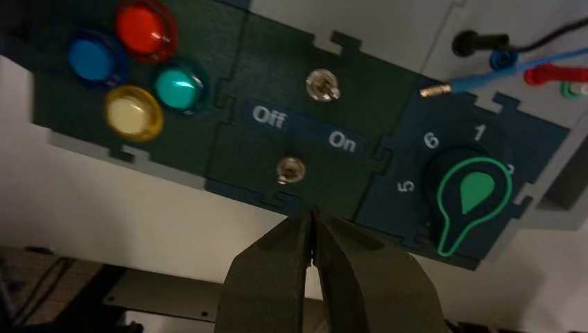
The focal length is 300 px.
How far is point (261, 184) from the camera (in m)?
0.19
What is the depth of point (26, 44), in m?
0.16
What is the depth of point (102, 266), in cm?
34.5
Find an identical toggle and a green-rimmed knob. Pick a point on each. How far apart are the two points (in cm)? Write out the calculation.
Identical toggle: at (323, 86), depth ≈ 16.8 cm
Green-rimmed knob: at (467, 195), depth ≈ 16.7 cm
Offset across the image ≈ 10.3 cm
Depth offset = 16.8 − 16.7 = 0.1 cm
Total distance = √(offset across the image² + depth offset²) = √(10.3² + 0.1²) = 10.3 cm
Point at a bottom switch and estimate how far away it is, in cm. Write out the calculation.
Position in the image: (290, 170)
Edge pixels: (277, 170), (305, 170)
Span in pixels = 305 − 277 = 28 px
Real span ≈ 1.8 cm
Distance from the camera = focal length × real span ÷ span in pixels = 300 × 1.8 ÷ 28 = 19.3 cm
